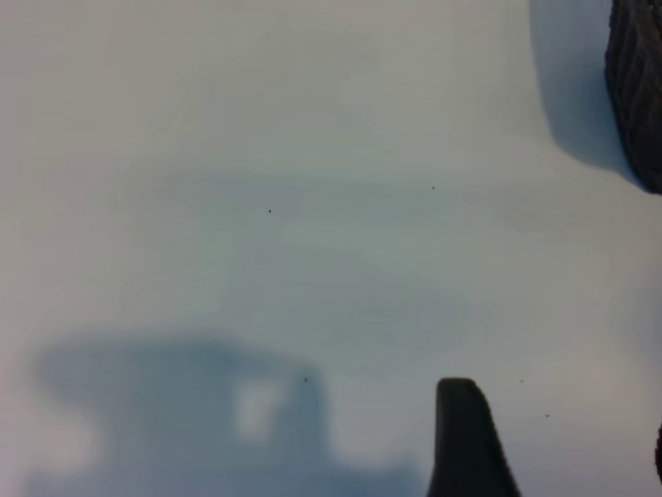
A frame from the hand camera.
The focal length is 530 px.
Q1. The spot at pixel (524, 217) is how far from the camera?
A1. 30.7 centimetres

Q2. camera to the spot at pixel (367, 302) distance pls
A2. 27.4 centimetres

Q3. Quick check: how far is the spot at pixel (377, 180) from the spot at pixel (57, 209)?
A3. 17.5 centimetres

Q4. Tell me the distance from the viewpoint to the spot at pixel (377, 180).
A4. 31.2 centimetres

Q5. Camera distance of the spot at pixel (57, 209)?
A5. 28.7 centimetres

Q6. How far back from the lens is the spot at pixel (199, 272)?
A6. 27.6 centimetres

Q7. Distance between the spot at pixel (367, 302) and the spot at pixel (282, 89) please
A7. 15.2 centimetres

